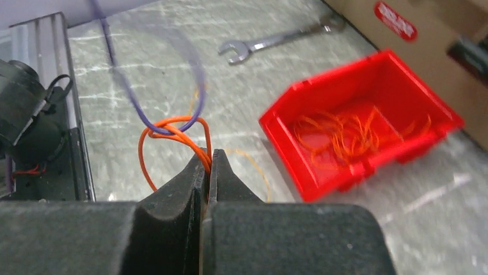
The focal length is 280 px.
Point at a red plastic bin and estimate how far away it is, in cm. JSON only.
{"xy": [375, 85], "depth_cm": 37.1}
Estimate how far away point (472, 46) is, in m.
0.24
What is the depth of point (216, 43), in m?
0.47
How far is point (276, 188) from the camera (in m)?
0.34
